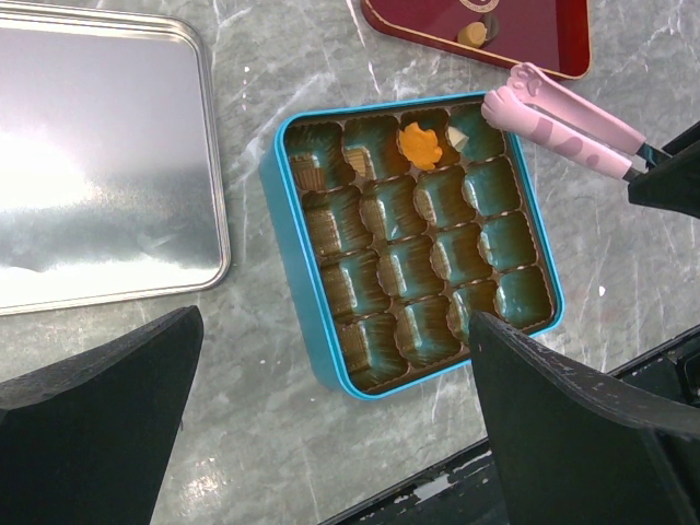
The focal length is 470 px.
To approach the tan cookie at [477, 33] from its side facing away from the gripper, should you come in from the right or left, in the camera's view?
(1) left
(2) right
2
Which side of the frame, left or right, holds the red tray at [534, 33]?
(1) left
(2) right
2
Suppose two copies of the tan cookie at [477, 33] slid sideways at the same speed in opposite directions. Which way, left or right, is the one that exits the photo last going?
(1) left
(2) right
1
